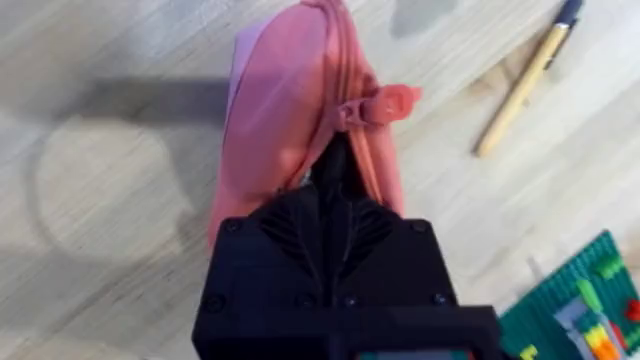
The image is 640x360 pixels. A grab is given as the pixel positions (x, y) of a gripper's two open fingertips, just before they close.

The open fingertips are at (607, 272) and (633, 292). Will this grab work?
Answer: No

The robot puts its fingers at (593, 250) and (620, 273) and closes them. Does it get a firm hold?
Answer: Yes

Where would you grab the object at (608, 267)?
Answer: [[585, 298], [624, 230]]

